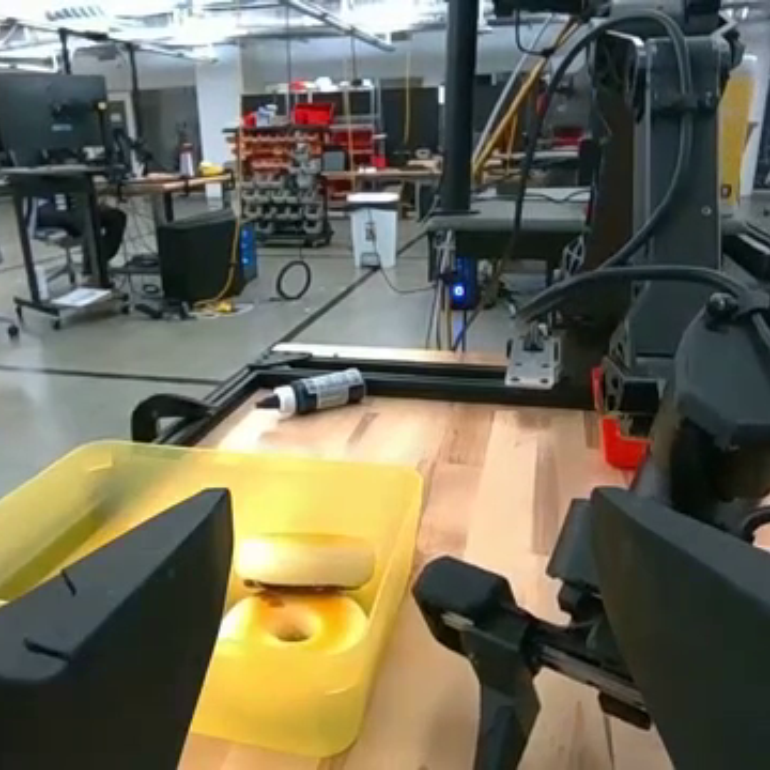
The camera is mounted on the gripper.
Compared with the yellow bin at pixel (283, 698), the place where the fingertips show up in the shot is higher.
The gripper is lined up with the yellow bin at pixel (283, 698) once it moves 42 millimetres left and 181 millimetres down.
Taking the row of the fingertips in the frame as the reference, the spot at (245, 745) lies below it.
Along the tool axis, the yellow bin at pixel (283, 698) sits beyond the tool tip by 149 millimetres.
